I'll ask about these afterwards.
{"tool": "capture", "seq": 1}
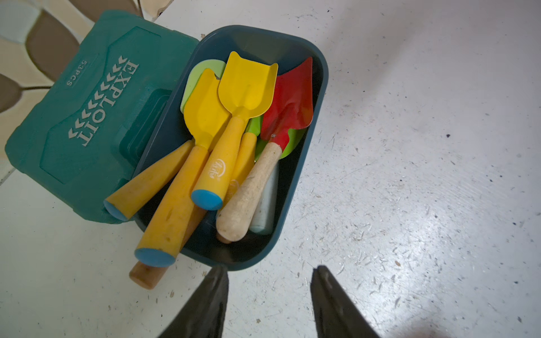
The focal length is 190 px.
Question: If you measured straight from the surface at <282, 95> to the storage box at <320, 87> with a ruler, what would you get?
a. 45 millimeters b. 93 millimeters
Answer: a.

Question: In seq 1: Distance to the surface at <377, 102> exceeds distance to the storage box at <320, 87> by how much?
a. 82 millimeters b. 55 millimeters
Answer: b.

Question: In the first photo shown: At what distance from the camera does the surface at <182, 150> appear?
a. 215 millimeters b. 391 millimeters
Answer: a.

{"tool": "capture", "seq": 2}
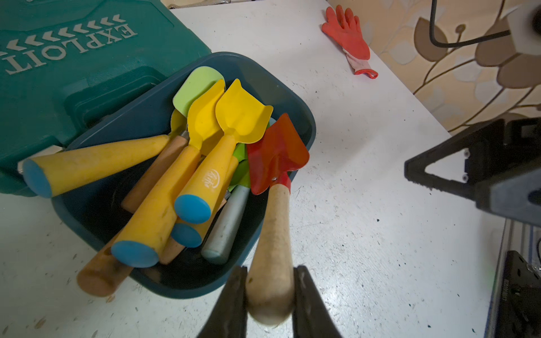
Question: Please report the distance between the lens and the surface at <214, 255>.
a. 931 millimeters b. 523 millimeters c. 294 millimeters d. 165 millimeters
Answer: d.

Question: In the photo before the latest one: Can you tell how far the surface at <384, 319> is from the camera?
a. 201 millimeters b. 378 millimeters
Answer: a.

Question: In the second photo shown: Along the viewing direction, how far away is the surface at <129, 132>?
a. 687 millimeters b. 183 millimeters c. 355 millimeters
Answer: b.

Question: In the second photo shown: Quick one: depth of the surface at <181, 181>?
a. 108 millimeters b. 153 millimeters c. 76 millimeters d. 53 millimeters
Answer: b.

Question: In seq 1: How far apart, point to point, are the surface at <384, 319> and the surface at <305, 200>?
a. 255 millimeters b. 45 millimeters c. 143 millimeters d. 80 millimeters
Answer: c.

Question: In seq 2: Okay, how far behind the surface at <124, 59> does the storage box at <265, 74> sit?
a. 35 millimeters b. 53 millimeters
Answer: b.

